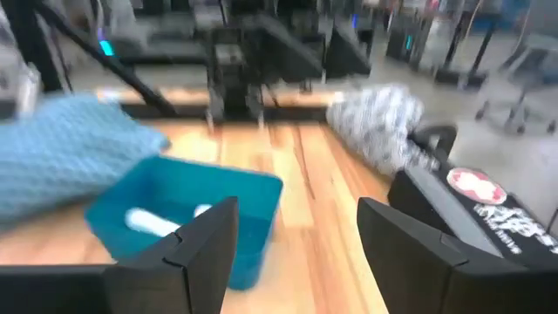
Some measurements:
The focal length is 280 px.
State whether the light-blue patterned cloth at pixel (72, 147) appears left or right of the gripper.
I'd say left.
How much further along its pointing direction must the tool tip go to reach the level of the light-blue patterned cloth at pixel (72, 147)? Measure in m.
That'd be 0.239 metres.
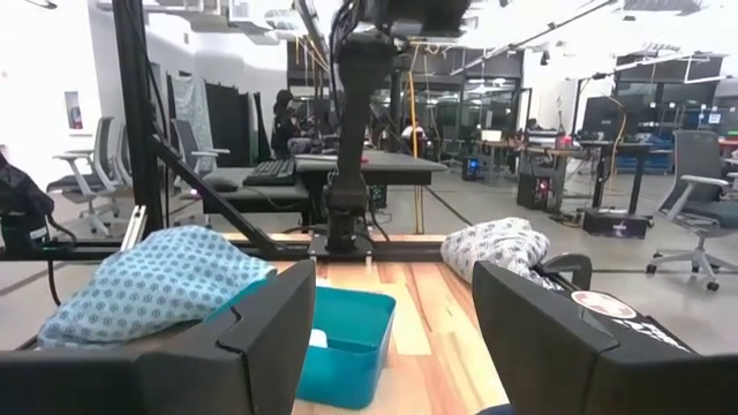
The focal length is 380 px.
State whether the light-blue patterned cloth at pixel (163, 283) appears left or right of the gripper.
I'd say left.
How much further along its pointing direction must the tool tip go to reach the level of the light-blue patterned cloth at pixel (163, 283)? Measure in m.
That'd be 0.290 metres.
